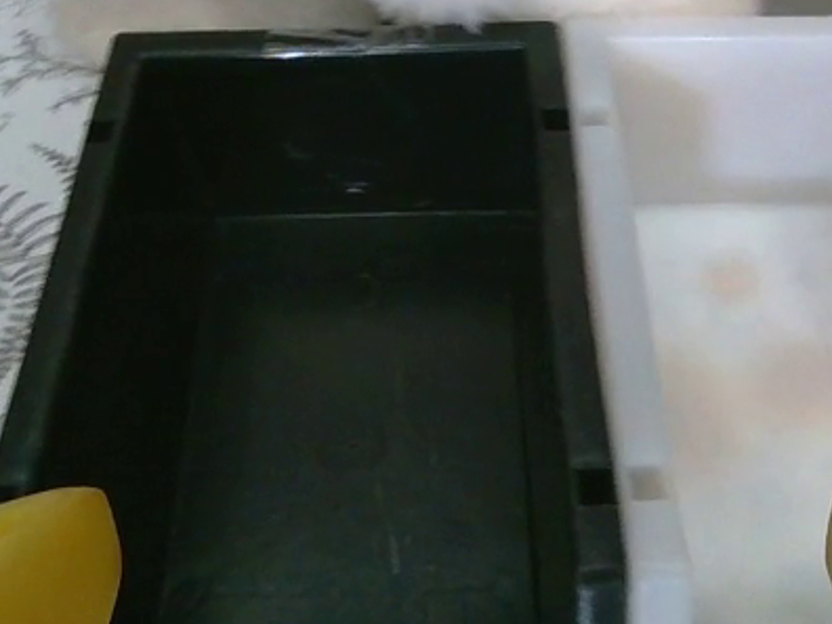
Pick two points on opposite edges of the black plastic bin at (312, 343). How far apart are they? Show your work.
True size ≈ 11.8 cm
Edge pixels: (14, 390), (596, 375)
Size in pixels = sqrt((596 - 14)^2 + (390 - 375)^2) = 582 px
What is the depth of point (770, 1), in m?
0.322
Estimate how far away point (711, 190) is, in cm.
27.2
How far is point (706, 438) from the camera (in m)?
0.234
